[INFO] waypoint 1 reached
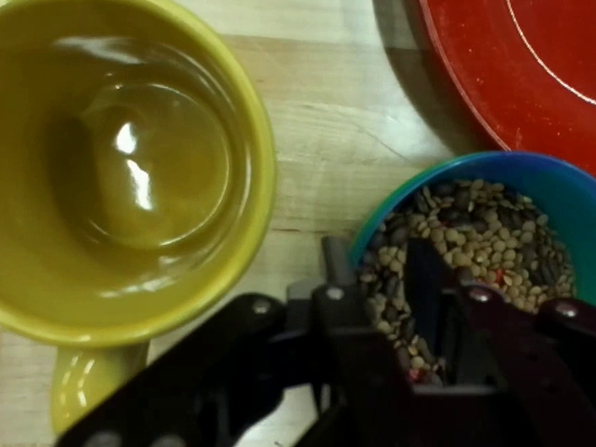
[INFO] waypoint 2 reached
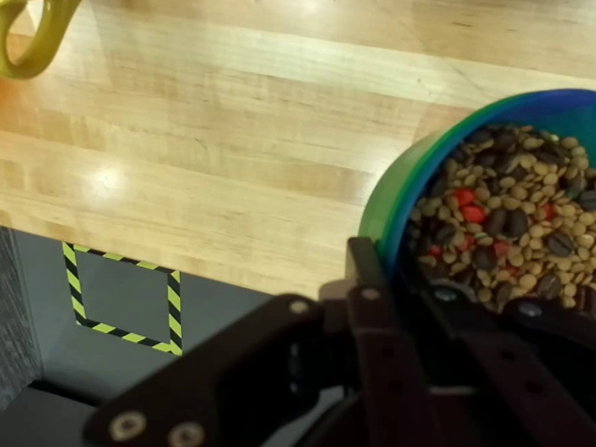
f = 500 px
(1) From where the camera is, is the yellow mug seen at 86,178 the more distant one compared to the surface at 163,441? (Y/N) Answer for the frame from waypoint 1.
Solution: Y
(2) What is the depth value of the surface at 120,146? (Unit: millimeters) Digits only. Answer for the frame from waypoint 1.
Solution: 208
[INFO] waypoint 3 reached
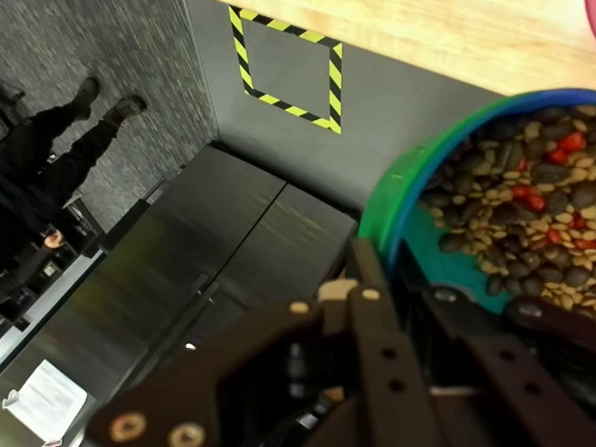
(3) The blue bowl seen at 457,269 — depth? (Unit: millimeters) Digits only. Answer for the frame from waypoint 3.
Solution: 211
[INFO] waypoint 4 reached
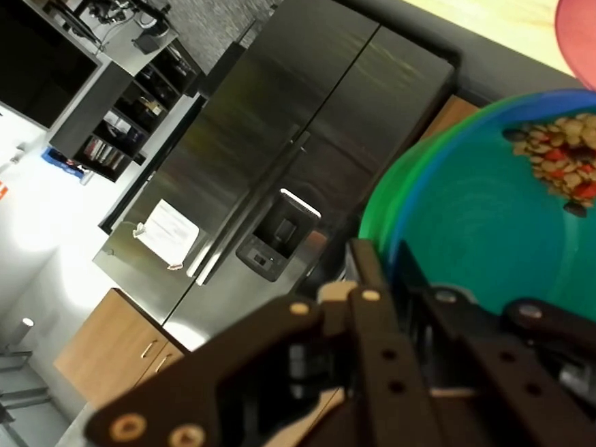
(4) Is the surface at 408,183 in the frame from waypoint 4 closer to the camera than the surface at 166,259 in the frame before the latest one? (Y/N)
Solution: Y
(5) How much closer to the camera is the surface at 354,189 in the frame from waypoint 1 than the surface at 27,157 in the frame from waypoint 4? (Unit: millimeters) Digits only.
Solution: 3426
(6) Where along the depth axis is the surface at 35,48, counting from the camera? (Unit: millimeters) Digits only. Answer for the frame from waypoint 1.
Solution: 134
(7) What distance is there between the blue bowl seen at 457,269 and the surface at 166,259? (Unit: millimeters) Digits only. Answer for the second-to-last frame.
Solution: 2199
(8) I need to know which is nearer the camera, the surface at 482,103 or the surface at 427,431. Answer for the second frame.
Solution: surface at 427,431
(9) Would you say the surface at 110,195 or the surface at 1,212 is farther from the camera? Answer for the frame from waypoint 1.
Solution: surface at 110,195
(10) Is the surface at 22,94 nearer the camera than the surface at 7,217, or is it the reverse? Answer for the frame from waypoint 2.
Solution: surface at 22,94
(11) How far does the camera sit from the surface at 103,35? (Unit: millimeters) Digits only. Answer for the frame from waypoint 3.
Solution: 2420
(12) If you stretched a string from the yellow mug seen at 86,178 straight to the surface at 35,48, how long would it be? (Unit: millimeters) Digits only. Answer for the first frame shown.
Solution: 80
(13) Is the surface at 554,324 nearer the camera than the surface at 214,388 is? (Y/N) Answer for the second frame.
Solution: N
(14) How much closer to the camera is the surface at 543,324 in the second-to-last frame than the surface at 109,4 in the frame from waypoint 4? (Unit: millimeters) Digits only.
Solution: 3315
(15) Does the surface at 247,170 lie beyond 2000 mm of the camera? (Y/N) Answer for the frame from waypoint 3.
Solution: Y
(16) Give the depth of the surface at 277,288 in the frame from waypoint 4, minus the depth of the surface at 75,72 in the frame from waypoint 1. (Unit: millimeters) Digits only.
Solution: 2331
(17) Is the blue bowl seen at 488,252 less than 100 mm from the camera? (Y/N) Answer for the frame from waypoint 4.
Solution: N
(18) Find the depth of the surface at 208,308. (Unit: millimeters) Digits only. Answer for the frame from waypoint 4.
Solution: 2569
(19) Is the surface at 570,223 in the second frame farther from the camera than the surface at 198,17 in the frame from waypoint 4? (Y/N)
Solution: N
